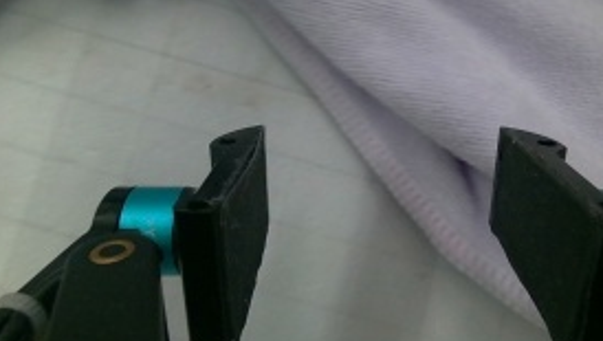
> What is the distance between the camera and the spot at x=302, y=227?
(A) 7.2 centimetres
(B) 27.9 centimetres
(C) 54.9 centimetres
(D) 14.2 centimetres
(D) 14.2 centimetres
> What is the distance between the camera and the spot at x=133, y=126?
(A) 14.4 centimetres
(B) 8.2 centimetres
(A) 14.4 centimetres
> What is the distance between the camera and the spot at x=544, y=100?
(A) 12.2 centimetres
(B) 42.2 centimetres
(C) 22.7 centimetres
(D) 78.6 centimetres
(A) 12.2 centimetres
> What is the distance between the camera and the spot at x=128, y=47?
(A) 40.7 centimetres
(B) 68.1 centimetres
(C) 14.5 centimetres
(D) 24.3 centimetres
(C) 14.5 centimetres
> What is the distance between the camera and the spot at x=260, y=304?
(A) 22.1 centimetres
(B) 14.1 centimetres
(B) 14.1 centimetres
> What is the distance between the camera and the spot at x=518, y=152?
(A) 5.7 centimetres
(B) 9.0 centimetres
(B) 9.0 centimetres
